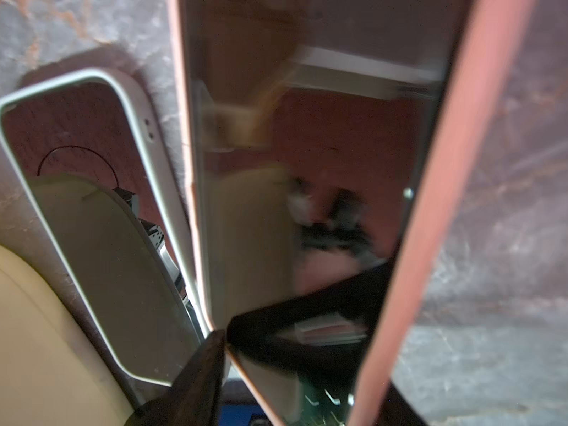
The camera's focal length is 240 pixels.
- farthest of the surface at (x=213, y=372) and the surface at (x=15, y=302): surface at (x=15, y=302)
- the surface at (x=99, y=38) depth value (metres): 0.082
- depth reading for the surface at (x=417, y=314) (metres): 0.094
- viewer distance to the surface at (x=449, y=377) (metres): 0.101
